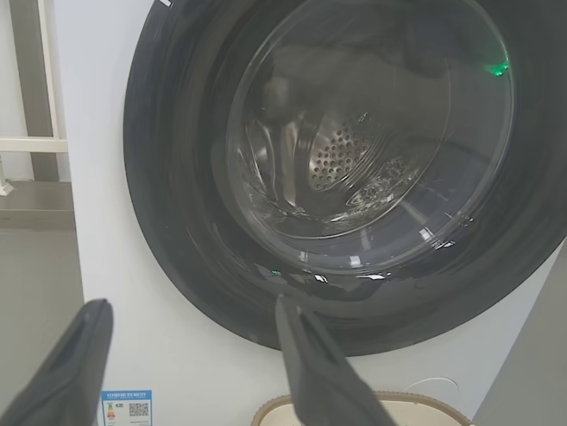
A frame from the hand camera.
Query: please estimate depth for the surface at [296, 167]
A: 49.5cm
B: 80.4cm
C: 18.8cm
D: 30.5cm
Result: A: 49.5cm
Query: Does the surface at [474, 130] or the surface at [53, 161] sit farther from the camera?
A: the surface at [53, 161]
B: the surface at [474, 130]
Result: A: the surface at [53, 161]
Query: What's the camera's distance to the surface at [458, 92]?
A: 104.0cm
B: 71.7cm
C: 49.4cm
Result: C: 49.4cm
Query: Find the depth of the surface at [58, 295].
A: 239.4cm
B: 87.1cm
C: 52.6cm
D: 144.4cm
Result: B: 87.1cm
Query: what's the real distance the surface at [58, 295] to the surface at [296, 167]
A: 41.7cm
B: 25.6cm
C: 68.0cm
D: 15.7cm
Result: C: 68.0cm
